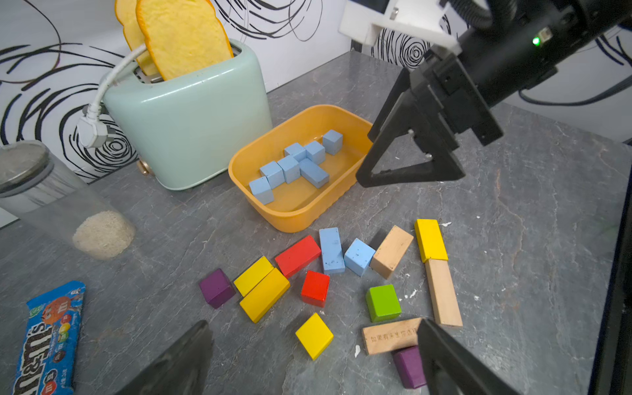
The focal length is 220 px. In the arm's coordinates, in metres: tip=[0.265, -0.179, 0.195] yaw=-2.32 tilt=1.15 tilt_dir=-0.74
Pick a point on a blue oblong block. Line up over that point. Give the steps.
Blue oblong block: at (331, 250)
Spot straight below the gripper: (317, 363)
Gap right in the picture ≈ 0.021 m
Gap up in the picture ≈ 0.120 m
Picture right, in the arm's axes = (cos(yaw), sin(yaw)) = (cos(-2.32), sin(-2.32)) = (-0.681, -0.732)
Picture up, in the arm's axes = (-sin(yaw), cos(yaw)) = (0.732, -0.681)
Move = gap right × picture right + gap up × picture up = 0.021 × (-0.681, -0.732) + 0.120 × (0.732, -0.681) = (0.074, -0.097) m
New position = tip + move = (0.265, -0.179) + (0.074, -0.097) = (0.339, -0.276) m
Distance to move = √(0.074² + (-0.097)²) = 0.122 m
Lined up to begin with (within 0.02 m)? 0.122 ≥ 0.02, so no
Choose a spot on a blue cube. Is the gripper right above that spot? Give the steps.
Blue cube: at (359, 256)
Spot straight below the gripper: (317, 363)
Gap right in the picture ≈ 0.055 m
Gap up in the picture ≈ 0.104 m
Picture right, in the arm's axes = (cos(yaw), sin(yaw)) = (cos(-2.32), sin(-2.32)) = (-0.681, -0.732)
Picture up, in the arm's axes = (-sin(yaw), cos(yaw)) = (0.732, -0.681)
Move = gap right × picture right + gap up × picture up = 0.055 × (-0.681, -0.732) + 0.104 × (0.732, -0.681) = (0.039, -0.111) m
New position = tip + move = (0.265, -0.179) + (0.039, -0.111) = (0.304, -0.290) m
Distance to move = √(0.039² + (-0.111)²) = 0.118 m
Lined up (within 0.02 m)? 0.118 ≥ 0.02, so no
